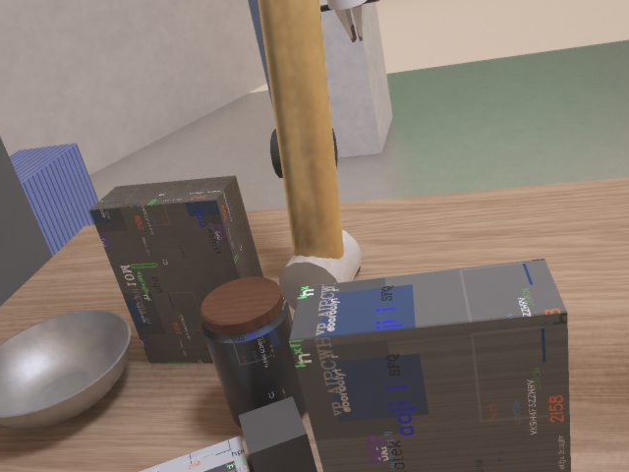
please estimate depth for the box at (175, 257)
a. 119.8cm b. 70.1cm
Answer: b
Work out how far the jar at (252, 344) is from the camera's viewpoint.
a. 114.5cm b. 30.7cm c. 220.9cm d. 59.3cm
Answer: d
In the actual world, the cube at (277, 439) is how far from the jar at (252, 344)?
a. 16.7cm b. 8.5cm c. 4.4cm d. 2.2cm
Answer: b
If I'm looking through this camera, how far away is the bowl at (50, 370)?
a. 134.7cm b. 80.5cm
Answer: b
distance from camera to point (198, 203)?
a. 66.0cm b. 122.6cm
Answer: a
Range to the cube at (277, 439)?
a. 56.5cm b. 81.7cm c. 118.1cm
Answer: a
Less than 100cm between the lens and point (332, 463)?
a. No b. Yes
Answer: b
